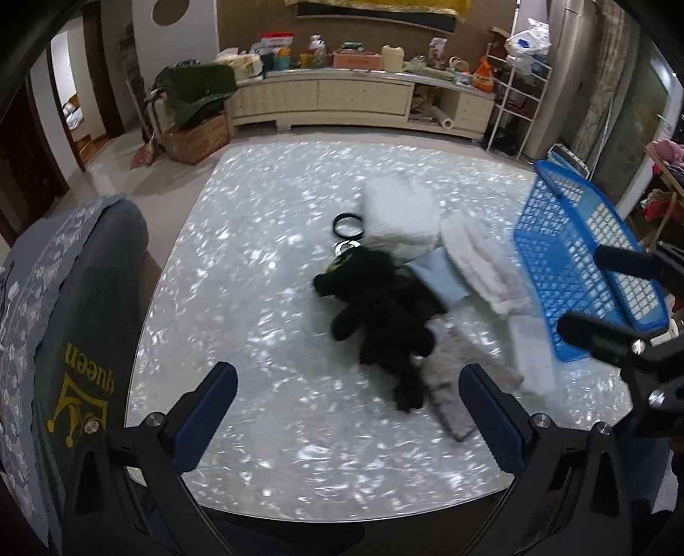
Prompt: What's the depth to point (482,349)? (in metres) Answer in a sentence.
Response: Relative to the camera, point (482,349) sits at a depth of 0.246 m.

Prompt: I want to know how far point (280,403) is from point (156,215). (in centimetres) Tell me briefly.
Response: Going straight from point (280,403) to point (156,215) covers 121.1 cm.

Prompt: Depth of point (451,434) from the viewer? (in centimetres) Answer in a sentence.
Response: From where the picture was taken, point (451,434) is about 19.6 cm away.

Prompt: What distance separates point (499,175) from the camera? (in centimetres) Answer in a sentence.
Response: Relative to the camera, point (499,175) sits at a depth of 45.7 cm.

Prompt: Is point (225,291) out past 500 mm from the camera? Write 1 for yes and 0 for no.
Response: 0

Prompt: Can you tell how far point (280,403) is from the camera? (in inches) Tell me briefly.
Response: The camera is separated from point (280,403) by 8.3 in.

